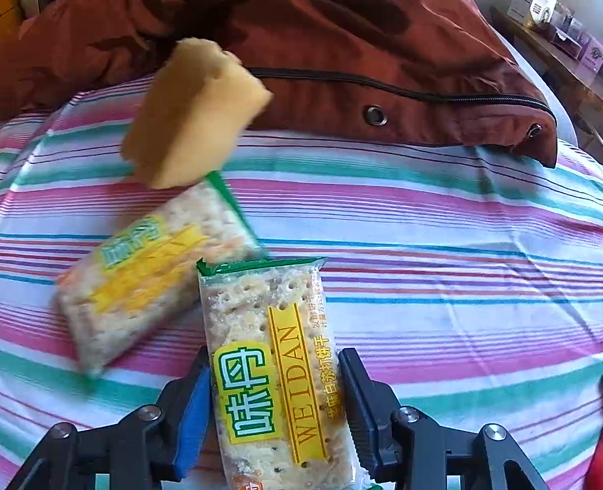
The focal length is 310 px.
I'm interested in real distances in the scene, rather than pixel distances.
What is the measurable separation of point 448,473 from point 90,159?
0.26m

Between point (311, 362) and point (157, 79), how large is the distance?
16.9cm

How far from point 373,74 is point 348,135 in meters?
0.05

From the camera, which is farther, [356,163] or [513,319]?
[356,163]

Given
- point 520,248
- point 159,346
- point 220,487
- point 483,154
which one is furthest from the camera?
point 483,154

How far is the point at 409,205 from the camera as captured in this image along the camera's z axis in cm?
17.3

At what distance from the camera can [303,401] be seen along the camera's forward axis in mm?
93

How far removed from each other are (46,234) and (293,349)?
17.4 cm

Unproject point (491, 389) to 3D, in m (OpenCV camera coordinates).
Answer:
(0.099, 0.069, 0.122)

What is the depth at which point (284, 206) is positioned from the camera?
167mm

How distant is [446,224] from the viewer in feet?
0.55

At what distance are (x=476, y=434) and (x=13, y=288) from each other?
0.792 feet

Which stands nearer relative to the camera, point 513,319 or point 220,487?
point 220,487

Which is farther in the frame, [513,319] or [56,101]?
[56,101]

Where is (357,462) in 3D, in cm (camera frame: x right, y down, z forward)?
(2.1, 7.3, 8.4)

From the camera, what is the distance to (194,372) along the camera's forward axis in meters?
0.09

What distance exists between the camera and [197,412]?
0.08m

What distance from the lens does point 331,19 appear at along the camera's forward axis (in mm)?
174

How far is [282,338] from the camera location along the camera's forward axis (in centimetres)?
10.3

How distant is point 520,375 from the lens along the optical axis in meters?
0.12

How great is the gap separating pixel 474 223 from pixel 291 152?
12.2cm

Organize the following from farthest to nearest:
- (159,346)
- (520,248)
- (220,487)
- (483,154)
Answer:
1. (483,154)
2. (520,248)
3. (159,346)
4. (220,487)

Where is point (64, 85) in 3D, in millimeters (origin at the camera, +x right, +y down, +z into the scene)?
(-220, -162, 200)
